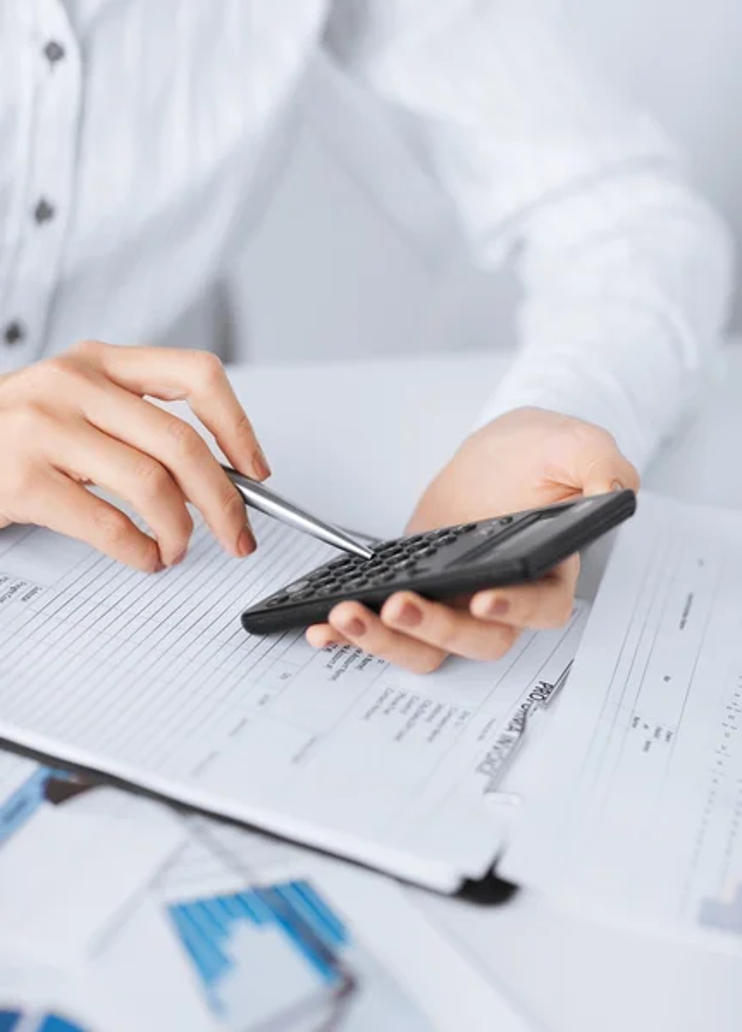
the silver pen at pixel (293, 515) ↔ the black calculator at pixel (446, 563) distance (cm)	8.9
the black calculator at pixel (446, 563) actual length (cm)	12.9
